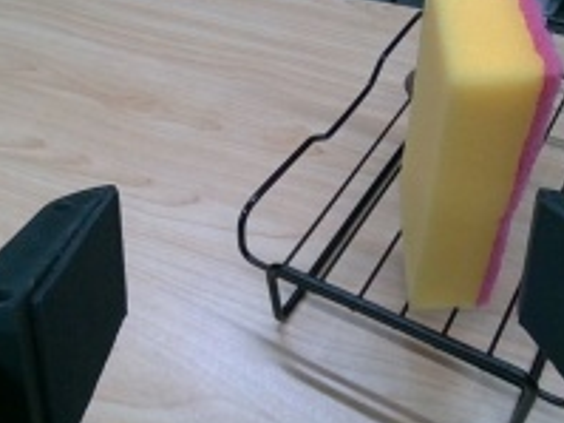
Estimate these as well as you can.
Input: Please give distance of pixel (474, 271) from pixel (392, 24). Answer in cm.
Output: 27.8 cm
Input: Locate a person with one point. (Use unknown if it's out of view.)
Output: unknown
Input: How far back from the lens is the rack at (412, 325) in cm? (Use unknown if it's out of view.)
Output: 22.4 cm
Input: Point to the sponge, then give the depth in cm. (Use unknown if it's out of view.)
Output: (469, 123), 17.5 cm
